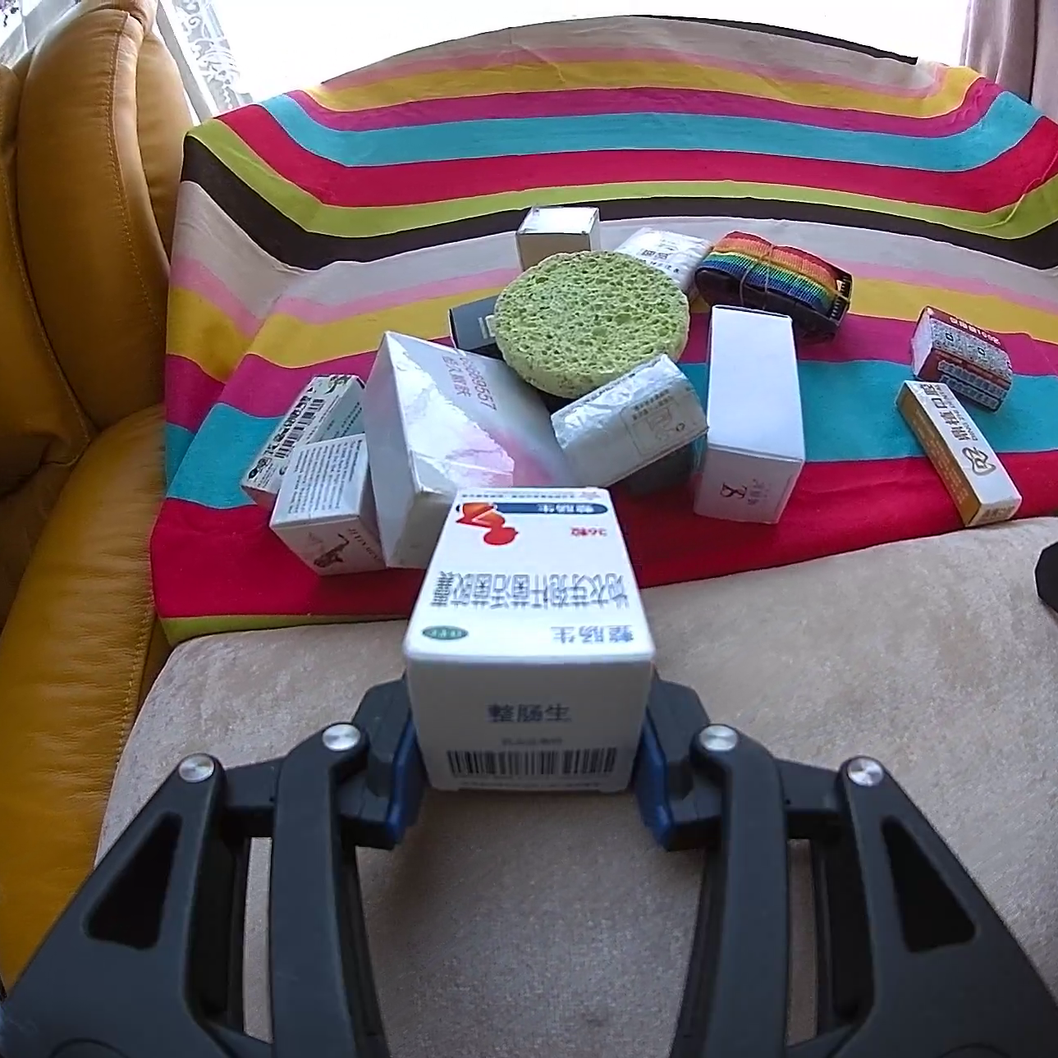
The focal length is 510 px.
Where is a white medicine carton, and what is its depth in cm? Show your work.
Pixel: (531, 650)
Opposite edges: (405, 638), (652, 640)
Size in pixels = √((652 - 405)² + (640 - 638)²) = 247 px
Actual size ≈ 4.0 cm
Distance = focal length · actual size / size in pixels = 510 · 4.0 / 247 = 8.3 cm
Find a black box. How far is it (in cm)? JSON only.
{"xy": [472, 320], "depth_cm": 21.7}
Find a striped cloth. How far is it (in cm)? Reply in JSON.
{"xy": [340, 212], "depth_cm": 37.7}
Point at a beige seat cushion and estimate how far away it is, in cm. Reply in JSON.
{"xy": [526, 876], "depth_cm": 8.9}
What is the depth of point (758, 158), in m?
0.368
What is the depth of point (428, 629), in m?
0.081
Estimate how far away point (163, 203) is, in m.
0.274
